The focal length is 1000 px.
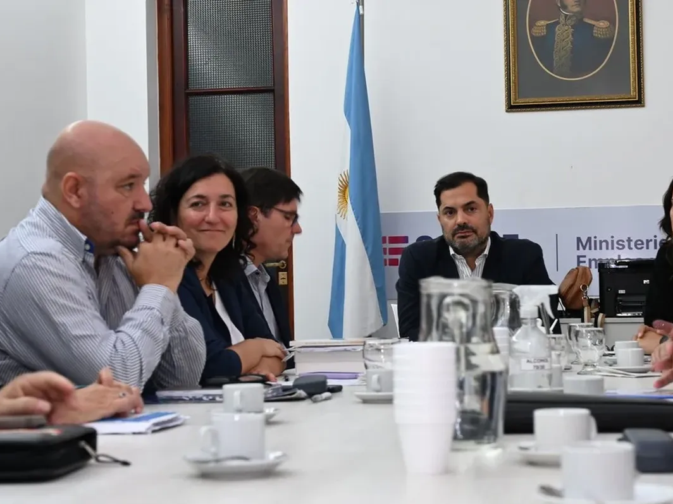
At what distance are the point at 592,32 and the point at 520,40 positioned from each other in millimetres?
413

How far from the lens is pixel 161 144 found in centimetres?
629

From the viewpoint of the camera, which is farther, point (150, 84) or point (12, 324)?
point (150, 84)

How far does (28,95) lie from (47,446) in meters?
4.73

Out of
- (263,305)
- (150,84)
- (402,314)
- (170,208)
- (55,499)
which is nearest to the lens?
(55,499)

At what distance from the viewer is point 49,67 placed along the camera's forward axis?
5.83 meters

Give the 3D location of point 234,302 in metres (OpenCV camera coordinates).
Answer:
(-0.35, 0.17, 3.39)

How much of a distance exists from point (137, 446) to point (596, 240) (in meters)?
4.49

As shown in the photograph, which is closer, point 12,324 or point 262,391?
point 262,391

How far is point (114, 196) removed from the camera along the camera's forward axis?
8.38 ft

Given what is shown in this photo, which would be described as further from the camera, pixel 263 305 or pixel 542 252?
pixel 542 252

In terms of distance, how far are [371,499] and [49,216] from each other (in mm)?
1594

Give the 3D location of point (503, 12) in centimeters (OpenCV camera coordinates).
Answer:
(97, -140, 581)

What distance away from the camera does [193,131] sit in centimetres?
632

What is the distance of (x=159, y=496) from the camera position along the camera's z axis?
115cm

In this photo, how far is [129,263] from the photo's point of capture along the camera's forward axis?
259 centimetres

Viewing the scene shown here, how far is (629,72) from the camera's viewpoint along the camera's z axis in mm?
5673

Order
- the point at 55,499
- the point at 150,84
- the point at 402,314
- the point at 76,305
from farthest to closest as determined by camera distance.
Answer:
1. the point at 150,84
2. the point at 402,314
3. the point at 76,305
4. the point at 55,499

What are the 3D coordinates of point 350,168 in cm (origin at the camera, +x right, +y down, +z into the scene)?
(8, -47, 567)

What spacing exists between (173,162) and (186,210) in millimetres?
3125

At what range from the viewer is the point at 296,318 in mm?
5991

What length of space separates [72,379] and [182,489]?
1.18 metres

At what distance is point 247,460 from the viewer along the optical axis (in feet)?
4.12
